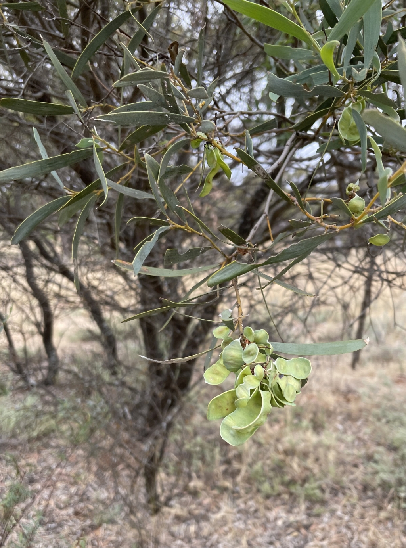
**Question:** Does the cluster of seed pods at (251,382) measure wider than 30 mm across?
[A] Yes [B] No
**Answer:** [A]

**Question:** Teleop here, how wide is the flat pod at (246,418) so I can set the jaws? A rough figure will do.
**Answer:** 15 mm

**Question:** From the camera, how far is the cluster of seed pods at (251,382)?
[A] 391 mm [B] 115 mm [C] 212 mm [D] 63 mm
**Answer:** [C]

